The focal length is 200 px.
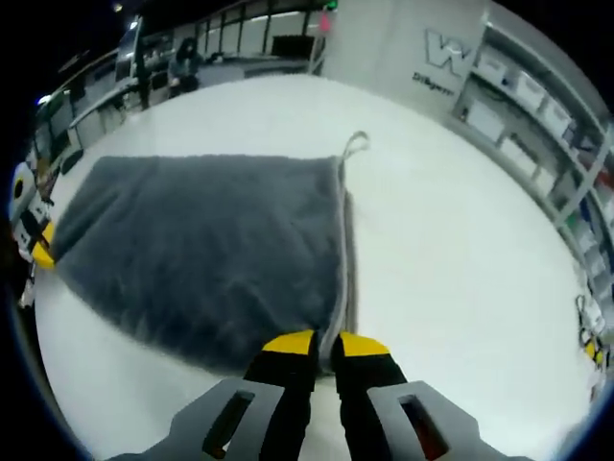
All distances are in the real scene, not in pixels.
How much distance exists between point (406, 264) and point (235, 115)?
0.394 metres

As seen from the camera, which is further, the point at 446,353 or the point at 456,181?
the point at 456,181

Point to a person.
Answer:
(182, 67)

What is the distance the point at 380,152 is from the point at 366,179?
96 millimetres

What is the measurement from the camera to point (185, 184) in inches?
6.21

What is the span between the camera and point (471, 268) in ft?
0.598

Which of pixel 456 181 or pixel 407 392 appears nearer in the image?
pixel 407 392

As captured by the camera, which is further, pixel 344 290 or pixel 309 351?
pixel 344 290

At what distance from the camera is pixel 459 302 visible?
15.5 centimetres

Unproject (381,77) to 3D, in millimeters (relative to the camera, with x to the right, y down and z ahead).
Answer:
(715, -1880, 1723)

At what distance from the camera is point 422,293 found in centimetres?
15.6

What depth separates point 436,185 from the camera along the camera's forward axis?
0.883 feet

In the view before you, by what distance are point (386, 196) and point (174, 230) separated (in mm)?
220

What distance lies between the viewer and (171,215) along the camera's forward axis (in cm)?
13.9

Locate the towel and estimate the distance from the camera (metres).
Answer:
(201, 239), 0.134 metres

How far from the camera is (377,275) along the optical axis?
0.161 metres

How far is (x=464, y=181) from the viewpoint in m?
0.314

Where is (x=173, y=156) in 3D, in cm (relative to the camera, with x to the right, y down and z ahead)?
(-21.6, -12.3, 22.4)

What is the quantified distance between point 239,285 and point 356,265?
9.2cm
